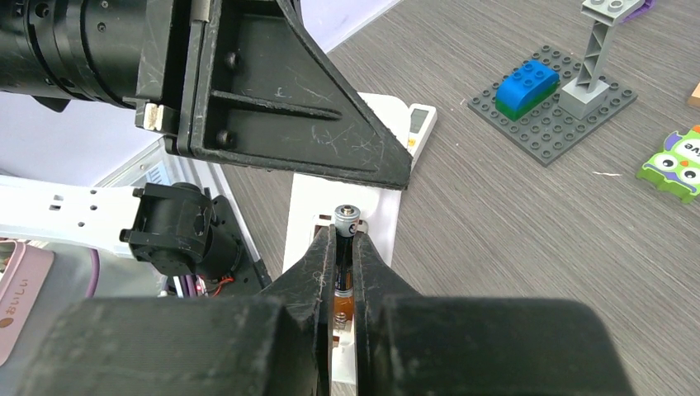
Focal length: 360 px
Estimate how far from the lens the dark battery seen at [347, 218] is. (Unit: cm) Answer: 14.0 cm.
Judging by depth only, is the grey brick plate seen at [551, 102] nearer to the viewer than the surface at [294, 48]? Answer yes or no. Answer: No.
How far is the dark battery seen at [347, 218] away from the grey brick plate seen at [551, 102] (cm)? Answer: 38.2 cm.
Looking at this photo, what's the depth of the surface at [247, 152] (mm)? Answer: 143 mm.
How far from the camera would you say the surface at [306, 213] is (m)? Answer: 0.157 m.
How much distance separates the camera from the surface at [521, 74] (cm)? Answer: 39.7 cm.
